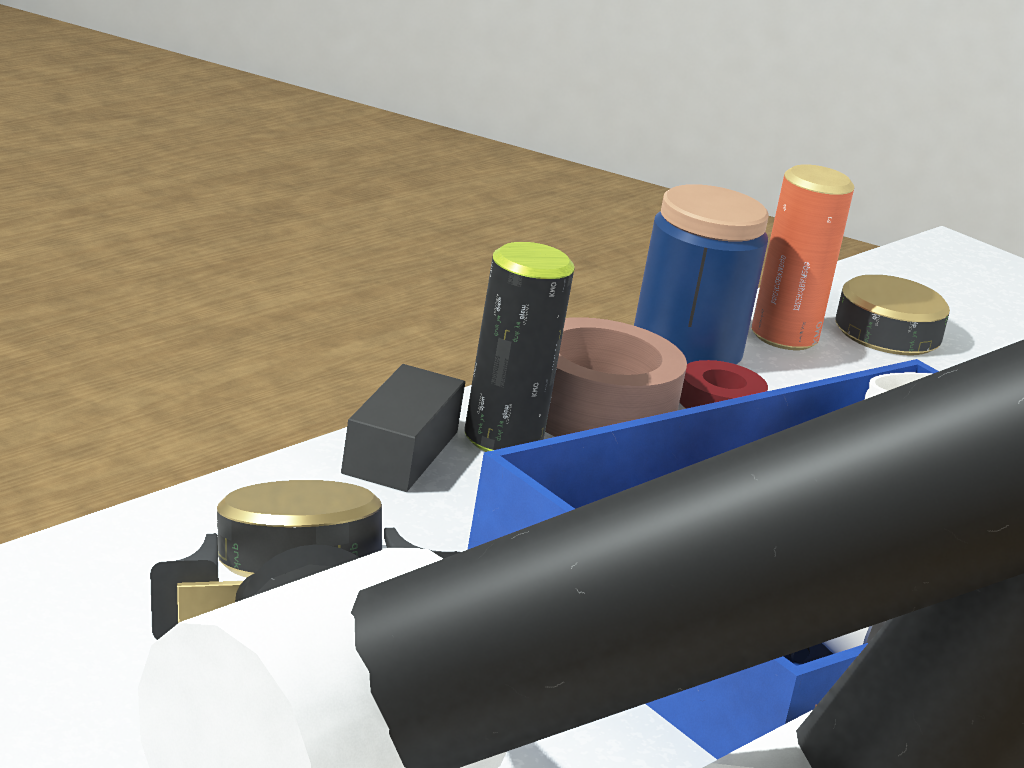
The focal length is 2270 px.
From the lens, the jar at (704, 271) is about 1.62 m away.
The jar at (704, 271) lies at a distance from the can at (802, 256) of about 0.11 m.
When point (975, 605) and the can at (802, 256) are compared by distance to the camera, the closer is point (975, 605).
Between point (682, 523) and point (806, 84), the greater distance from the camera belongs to point (806, 84).
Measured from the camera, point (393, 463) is 1.42 m away.
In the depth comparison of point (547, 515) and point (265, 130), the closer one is point (547, 515).
